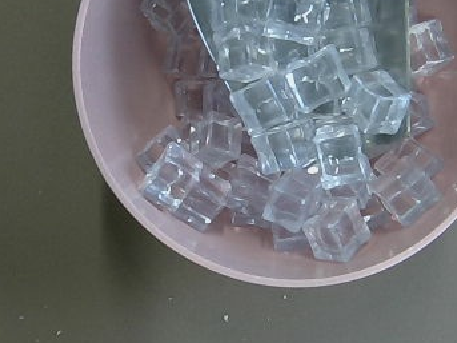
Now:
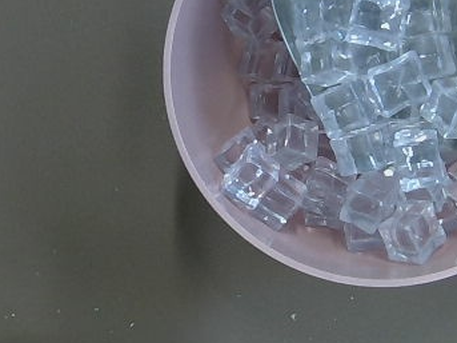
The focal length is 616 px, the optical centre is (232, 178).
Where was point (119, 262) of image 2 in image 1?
[44, 267]
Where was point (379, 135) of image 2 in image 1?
[299, 131]
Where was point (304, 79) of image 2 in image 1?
[222, 75]
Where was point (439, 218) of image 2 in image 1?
[364, 214]
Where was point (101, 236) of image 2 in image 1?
[25, 242]
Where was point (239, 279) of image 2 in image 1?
[169, 281]
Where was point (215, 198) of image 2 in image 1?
[132, 200]
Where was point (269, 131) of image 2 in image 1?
[192, 129]
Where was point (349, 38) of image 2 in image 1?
[267, 32]
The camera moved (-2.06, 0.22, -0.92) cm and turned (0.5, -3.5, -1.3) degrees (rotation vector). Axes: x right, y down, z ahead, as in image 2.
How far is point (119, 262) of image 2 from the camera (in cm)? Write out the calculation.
Match in image 1: (44, 267)
Lens distortion: small
With the camera's turn undone = (44, 267) rotated by (-0.5, 3.5, 1.3) degrees = (82, 267)
Parallax in x = 82 - 119 = -37 px
Pixels from centre = 82 - 232 = -150 px
Depth = (focal length · move right - pixels from centre · move ahead) / parallax = (616 · (-2.06) - (-150) · (-0.92)) / (-37) = (-1268.96 - 138) / (-37) = -1406.96 / (-37) = 38.0 cm
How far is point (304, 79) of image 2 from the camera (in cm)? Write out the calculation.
Match in image 1: (222, 75)
Lens distortion: small
With the camera's turn undone = (222, 75) rotated by (-0.5, 3.5, 1.3) degrees = (262, 81)
Parallax in x = 262 - 304 = -42 px
Pixels from centre = 262 - 232 = 30 px
Depth = (focal length · move right - pixels from centre · move ahead) / parallax = (616 · (-2.06) - 30 · (-0.92)) / (-42) = (-1268.96 - (-27.6)) / (-42) = -1241.36 / (-42) = 29.6 cm
